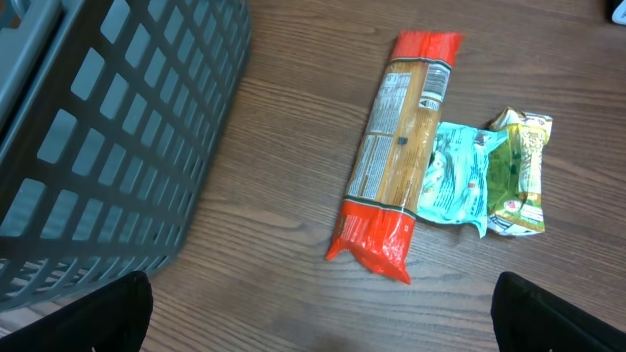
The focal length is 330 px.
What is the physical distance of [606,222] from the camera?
0.350m

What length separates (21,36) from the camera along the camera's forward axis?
132 millimetres

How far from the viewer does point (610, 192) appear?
1.177 feet

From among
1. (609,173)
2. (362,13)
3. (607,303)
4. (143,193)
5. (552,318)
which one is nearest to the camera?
(552,318)

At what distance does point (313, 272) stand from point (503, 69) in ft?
1.147

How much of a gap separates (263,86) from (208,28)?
14.8cm

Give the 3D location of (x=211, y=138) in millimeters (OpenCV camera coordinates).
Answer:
(-109, -40, 352)

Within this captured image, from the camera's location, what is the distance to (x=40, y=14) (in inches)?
5.28

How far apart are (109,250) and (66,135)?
96mm

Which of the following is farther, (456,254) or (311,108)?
(311,108)

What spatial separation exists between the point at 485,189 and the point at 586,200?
137mm

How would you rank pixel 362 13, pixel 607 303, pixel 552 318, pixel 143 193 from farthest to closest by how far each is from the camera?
pixel 362 13 > pixel 607 303 > pixel 143 193 > pixel 552 318

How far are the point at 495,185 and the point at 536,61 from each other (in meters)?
0.202

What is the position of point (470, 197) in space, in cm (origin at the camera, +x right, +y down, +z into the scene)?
(15.9, 2.2, 32.6)

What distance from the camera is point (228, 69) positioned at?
13.73 inches

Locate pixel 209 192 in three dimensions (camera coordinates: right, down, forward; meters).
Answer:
(-0.123, 0.020, 0.389)

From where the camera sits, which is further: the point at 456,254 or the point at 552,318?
the point at 456,254

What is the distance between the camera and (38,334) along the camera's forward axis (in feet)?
0.204

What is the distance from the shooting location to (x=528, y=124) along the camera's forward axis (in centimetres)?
33.5

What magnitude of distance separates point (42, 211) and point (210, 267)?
0.223 meters

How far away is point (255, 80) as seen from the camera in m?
0.431

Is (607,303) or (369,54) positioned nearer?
(607,303)

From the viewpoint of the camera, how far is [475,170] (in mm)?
332
